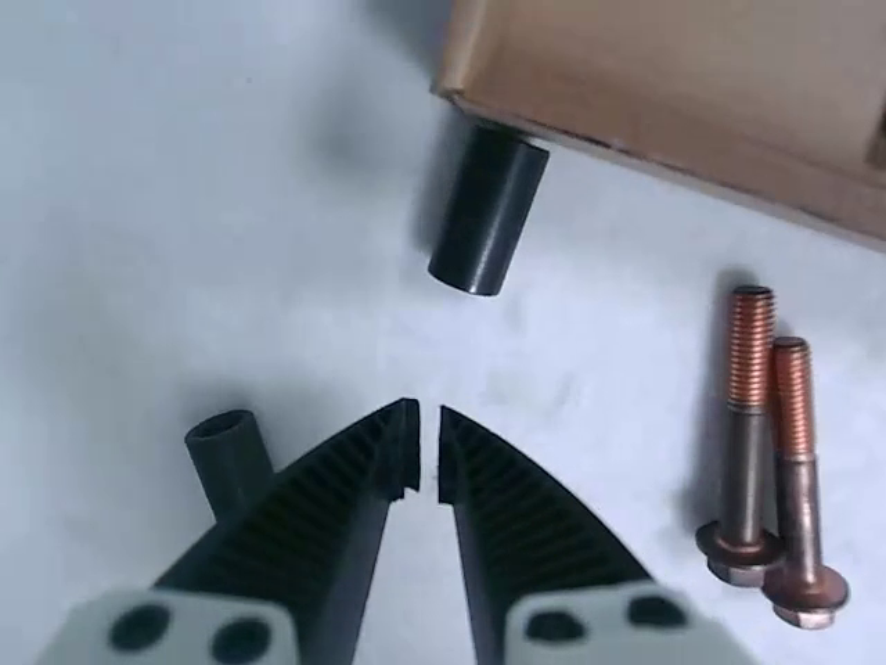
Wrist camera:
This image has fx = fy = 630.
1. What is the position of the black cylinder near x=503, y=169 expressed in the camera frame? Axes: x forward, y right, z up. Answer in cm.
[13.9, 1.4, 3.4]
